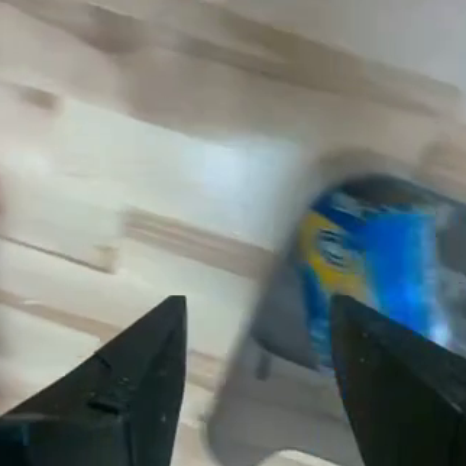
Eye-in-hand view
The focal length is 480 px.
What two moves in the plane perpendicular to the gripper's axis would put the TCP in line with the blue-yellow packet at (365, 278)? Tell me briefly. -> Move the gripper 5.7 cm right and 4.0 cm down.
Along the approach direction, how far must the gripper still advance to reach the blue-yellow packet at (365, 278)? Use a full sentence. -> Moving straight along its axis, the tool tip reaches the level of the blue-yellow packet at (365, 278) after 11.1 cm.
